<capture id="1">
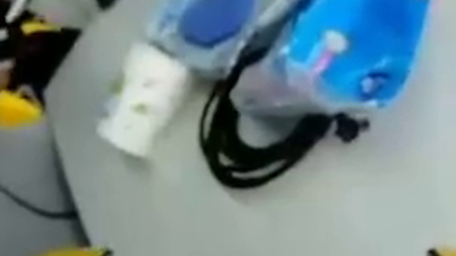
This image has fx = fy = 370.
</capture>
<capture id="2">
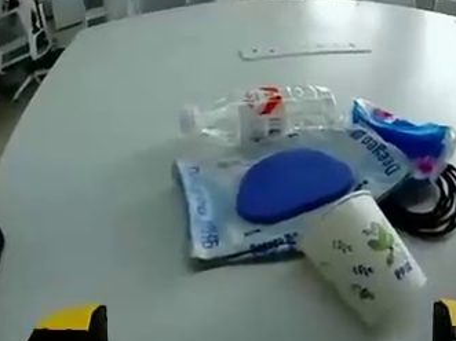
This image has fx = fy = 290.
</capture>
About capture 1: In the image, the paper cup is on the left.
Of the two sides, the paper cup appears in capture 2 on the right.
